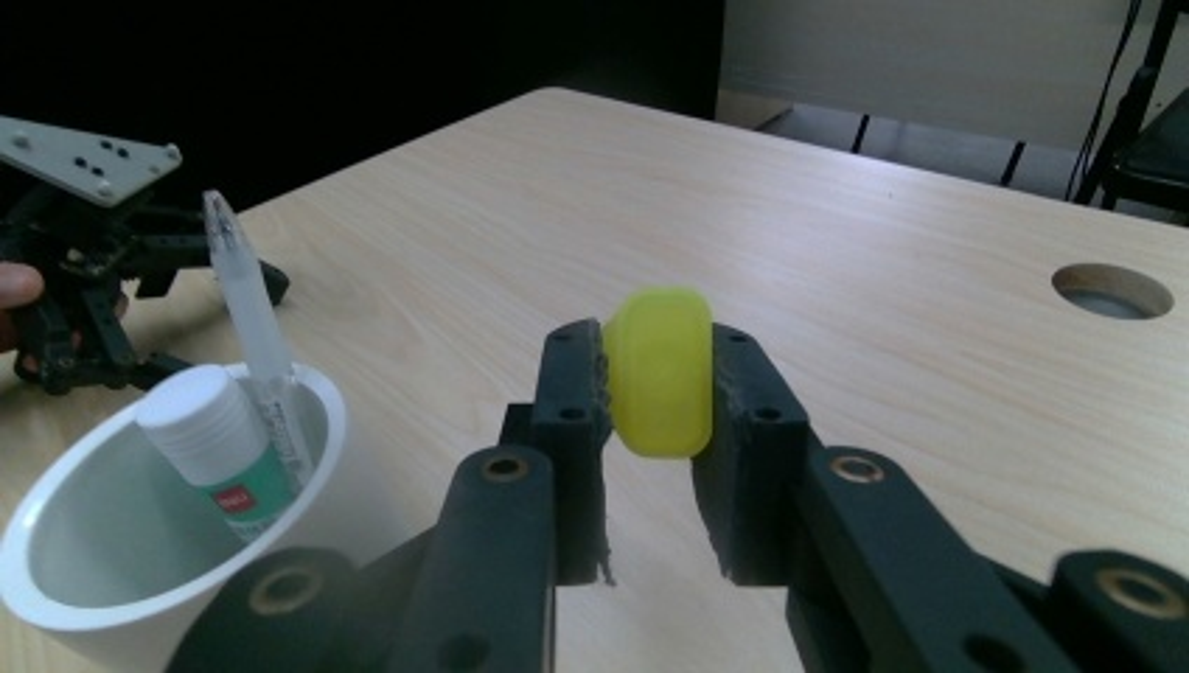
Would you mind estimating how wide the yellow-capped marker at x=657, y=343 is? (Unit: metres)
0.015 m.
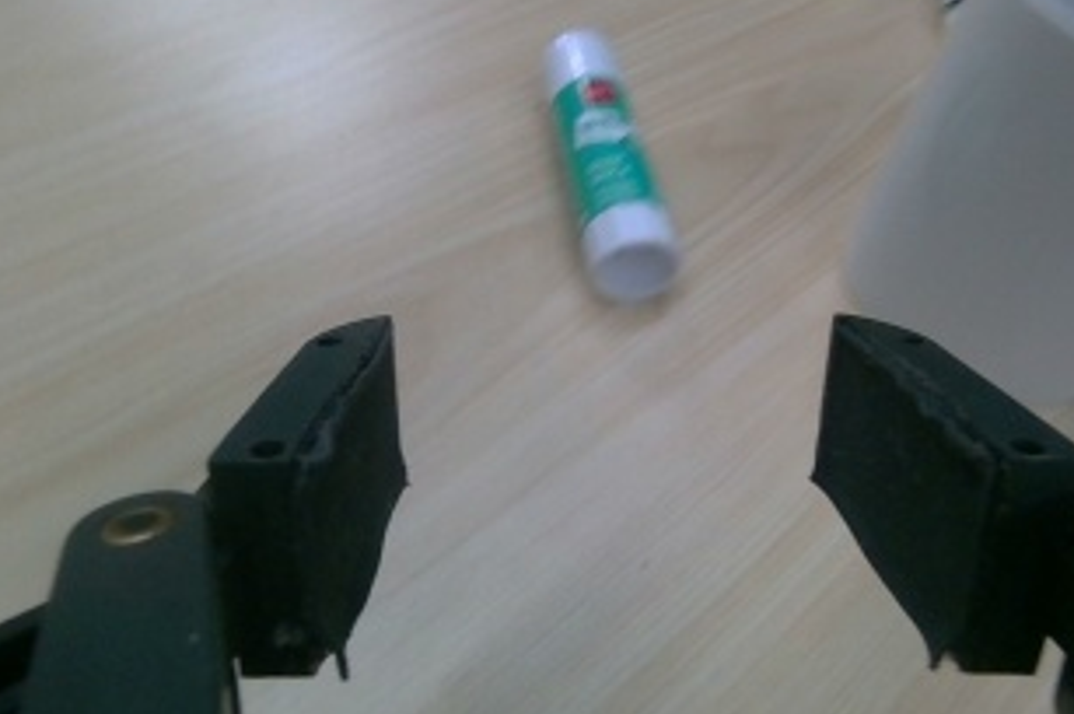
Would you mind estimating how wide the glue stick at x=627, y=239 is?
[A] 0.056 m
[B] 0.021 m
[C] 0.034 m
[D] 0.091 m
[B] 0.021 m
